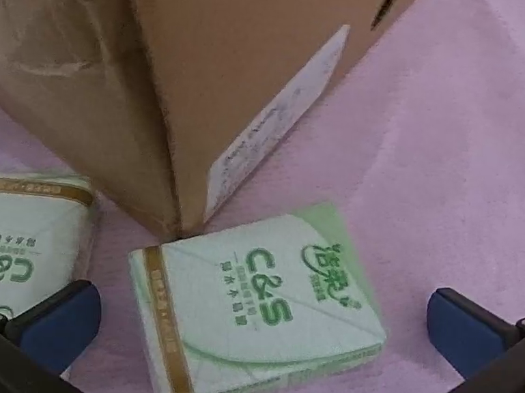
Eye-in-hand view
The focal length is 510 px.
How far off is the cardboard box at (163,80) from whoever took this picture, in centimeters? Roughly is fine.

9 centimeters

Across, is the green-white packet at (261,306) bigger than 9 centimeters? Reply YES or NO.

NO

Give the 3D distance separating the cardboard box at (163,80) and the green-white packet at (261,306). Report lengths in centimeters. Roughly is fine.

7 centimeters

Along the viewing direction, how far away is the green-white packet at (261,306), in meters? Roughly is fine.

0.13 meters

